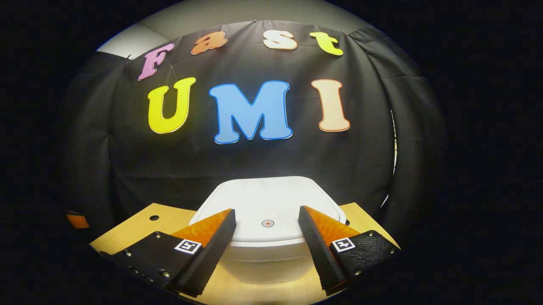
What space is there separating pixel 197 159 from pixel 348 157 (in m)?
0.717

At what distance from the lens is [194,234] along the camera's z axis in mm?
83

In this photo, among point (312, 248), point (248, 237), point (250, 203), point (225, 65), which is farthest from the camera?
point (225, 65)

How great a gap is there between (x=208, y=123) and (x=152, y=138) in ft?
1.185

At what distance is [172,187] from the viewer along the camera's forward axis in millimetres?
568

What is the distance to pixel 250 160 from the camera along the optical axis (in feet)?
1.867

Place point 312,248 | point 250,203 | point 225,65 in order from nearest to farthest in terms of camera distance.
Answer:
point 312,248, point 250,203, point 225,65

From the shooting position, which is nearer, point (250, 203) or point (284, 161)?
point (250, 203)

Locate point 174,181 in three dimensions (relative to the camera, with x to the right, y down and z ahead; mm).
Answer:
(-479, 149, 565)

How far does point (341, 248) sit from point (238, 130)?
55.5 centimetres

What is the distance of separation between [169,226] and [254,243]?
1.617ft

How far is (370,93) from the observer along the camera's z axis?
20.47 inches

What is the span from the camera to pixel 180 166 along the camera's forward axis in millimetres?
557

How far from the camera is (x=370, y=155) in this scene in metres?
0.561

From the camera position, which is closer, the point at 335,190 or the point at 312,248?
the point at 312,248

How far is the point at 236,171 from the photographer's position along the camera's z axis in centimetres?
57.3

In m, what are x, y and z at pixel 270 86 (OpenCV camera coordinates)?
(0.010, -0.353, 0.534)

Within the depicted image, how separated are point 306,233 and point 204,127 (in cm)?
58.5

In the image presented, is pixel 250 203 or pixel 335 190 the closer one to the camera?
pixel 250 203

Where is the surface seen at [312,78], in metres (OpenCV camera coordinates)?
(0.220, -0.431, 0.537)

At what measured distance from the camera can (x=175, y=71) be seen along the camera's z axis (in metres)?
0.482

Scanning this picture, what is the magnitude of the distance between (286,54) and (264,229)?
0.805m

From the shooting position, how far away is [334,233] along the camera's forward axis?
0.288 ft
